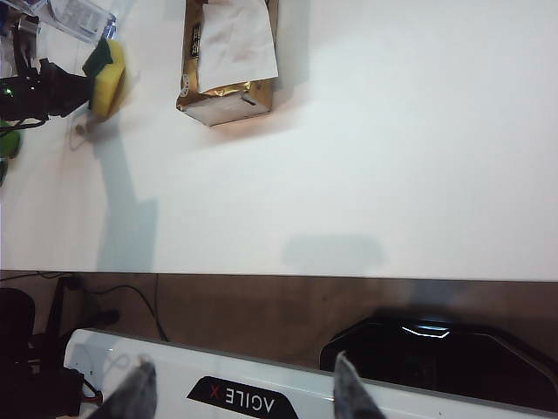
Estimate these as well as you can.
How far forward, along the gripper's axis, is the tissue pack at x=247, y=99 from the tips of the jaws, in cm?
34 cm
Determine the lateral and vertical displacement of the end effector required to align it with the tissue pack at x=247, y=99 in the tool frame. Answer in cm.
Left 4 cm, down 4 cm
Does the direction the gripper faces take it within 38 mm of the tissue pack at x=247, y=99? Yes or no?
No
